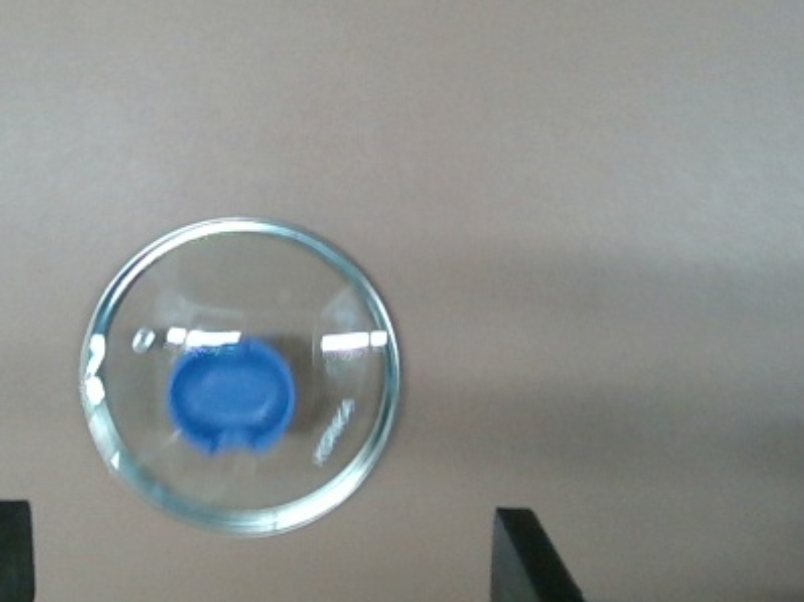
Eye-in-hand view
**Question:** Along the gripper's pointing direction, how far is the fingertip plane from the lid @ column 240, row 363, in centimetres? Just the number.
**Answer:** 20.7

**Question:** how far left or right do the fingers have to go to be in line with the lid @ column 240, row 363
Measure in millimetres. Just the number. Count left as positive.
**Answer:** 24

